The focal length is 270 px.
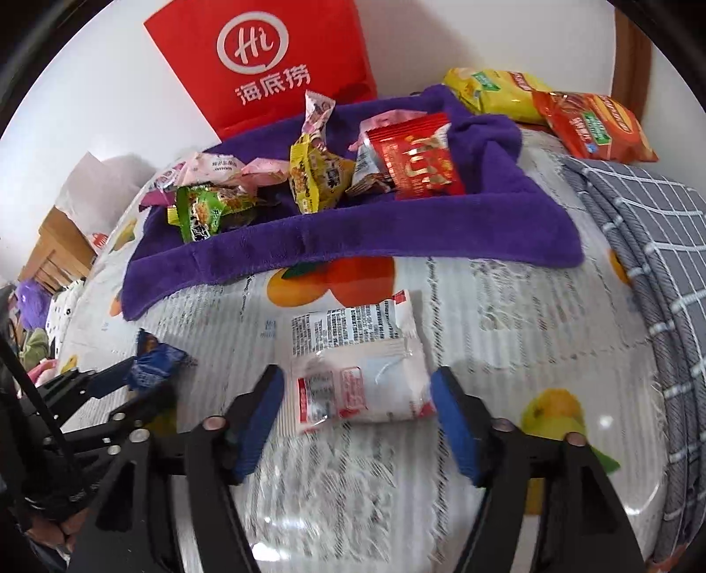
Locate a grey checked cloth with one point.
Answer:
(653, 247)

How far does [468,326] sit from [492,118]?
18.0cm

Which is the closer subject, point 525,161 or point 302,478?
point 302,478

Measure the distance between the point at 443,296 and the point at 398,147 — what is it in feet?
0.32

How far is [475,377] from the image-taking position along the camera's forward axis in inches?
4.78

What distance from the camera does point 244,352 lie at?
154 millimetres

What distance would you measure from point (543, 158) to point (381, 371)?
10.22 inches

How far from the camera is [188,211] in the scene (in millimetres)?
193

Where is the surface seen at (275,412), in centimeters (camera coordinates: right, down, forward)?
(-3.2, 4.3, 9.5)

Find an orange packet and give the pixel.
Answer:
[591, 128]

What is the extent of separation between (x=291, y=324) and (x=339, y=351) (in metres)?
0.04

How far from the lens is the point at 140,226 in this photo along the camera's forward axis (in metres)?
0.30

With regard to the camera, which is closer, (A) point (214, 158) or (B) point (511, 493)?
(B) point (511, 493)

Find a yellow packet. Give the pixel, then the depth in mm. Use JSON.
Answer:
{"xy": [494, 93], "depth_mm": 217}

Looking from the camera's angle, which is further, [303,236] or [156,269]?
[156,269]

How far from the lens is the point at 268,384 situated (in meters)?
0.10

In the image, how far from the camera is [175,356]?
5.98 inches

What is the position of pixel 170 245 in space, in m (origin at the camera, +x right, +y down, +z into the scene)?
(-0.178, -0.053, 0.209)

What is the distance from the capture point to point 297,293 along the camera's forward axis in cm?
16.7

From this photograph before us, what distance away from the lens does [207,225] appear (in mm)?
177

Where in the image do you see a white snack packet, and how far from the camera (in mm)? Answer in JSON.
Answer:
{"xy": [360, 366], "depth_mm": 132}
